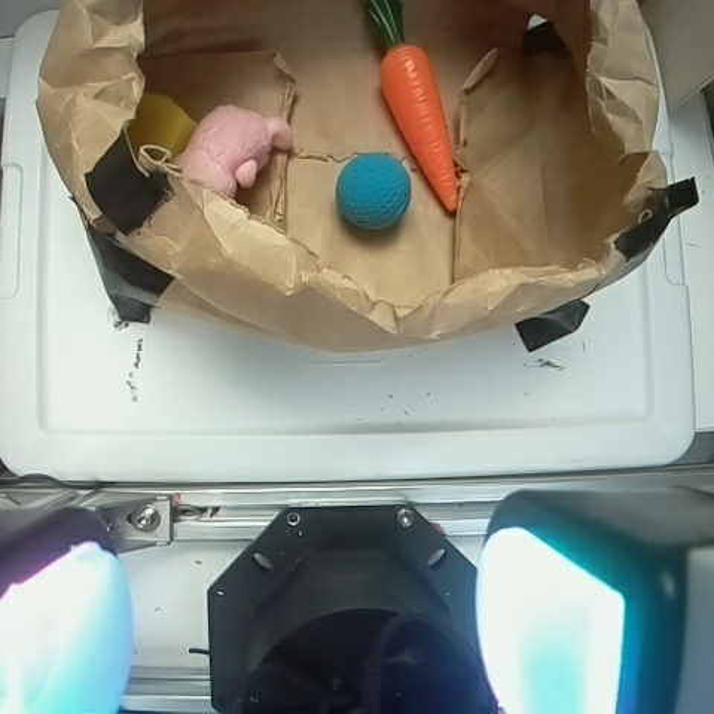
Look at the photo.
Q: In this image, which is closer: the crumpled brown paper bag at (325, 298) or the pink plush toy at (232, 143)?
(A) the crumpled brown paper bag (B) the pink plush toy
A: (A)
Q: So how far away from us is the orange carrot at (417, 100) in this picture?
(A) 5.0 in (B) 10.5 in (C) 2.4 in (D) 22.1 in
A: (B)
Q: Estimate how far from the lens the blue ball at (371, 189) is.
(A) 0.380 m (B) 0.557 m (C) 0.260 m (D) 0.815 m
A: (C)
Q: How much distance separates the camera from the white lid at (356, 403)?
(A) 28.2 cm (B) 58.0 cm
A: (A)
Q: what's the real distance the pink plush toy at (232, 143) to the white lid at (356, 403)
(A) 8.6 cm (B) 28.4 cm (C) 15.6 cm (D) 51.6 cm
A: (C)
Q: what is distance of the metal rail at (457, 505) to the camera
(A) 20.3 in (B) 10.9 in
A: (B)
